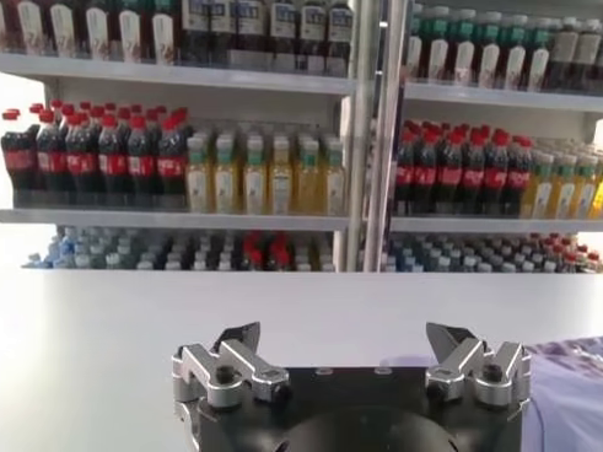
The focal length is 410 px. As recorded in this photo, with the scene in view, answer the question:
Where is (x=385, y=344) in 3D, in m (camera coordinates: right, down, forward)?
(0.088, 0.124, 0.418)

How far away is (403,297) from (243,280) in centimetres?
21.1

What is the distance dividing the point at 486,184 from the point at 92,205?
1063mm

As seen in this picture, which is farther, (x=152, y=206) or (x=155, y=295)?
(x=152, y=206)

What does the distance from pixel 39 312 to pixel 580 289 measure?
69.7cm

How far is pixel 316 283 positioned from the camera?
549 mm

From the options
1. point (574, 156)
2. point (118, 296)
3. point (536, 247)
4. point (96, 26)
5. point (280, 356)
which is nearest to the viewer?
point (280, 356)

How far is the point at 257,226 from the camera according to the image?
1.07 metres

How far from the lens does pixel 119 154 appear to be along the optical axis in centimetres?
102.0

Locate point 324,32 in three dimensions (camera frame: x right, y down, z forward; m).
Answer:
(0.059, -0.484, 1.018)

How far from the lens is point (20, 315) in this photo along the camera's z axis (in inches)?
17.52

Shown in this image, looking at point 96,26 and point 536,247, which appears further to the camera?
point 536,247

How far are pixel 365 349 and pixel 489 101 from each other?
90.4 centimetres

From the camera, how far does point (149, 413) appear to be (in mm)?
320

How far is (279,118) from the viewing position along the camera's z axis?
1.36 metres

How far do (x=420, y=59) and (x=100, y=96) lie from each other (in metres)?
0.98

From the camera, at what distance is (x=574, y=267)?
1.19 metres

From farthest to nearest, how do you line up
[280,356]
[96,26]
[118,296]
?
[96,26], [118,296], [280,356]

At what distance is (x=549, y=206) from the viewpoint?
1.17 metres

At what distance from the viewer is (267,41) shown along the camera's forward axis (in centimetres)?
101.9

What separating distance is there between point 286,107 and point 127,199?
0.59 meters

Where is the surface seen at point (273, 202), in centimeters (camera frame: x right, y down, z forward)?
(-7.4, -6.3, 108.6)

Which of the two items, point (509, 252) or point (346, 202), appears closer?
point (346, 202)
